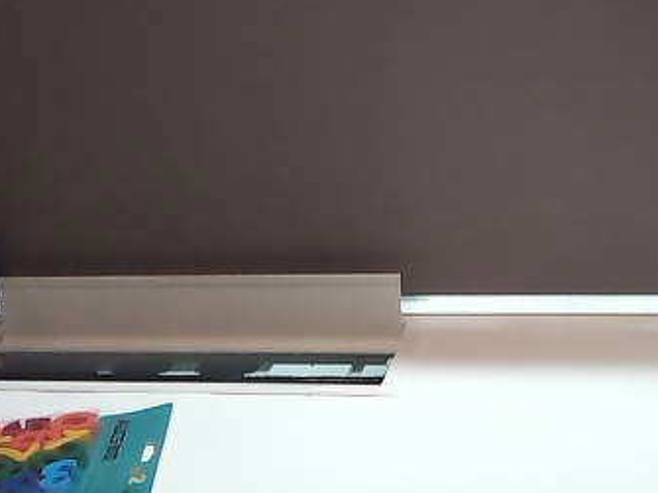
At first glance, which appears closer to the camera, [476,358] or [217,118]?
[476,358]

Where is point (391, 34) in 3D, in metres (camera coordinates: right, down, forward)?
(0.050, -0.169, 0.704)

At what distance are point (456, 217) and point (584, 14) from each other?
0.636ft

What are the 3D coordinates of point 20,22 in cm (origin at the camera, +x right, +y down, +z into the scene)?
(-26.0, -19.0, 78.0)

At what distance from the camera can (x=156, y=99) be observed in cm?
77.4

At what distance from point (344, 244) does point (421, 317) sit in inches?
3.76

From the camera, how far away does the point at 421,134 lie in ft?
2.385

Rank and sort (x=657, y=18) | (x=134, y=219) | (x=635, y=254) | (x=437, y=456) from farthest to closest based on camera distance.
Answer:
(x=134, y=219), (x=635, y=254), (x=657, y=18), (x=437, y=456)

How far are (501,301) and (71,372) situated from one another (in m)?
0.371

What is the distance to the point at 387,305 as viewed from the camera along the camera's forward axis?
74.7 centimetres

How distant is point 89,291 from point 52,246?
6.7 centimetres

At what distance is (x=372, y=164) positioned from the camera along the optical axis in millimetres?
746

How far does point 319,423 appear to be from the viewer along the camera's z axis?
625 mm

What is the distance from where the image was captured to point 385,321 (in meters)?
0.750

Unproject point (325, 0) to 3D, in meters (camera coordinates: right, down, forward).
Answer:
(-0.003, -0.196, 0.708)

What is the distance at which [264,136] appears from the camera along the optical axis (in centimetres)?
76.2

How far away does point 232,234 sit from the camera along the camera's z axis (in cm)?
80.2

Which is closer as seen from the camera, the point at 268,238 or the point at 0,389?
the point at 0,389

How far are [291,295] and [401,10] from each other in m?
0.255

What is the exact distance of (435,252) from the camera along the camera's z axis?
761mm

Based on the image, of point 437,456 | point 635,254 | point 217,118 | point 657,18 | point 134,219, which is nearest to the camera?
point 437,456

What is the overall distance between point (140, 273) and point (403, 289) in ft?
0.802
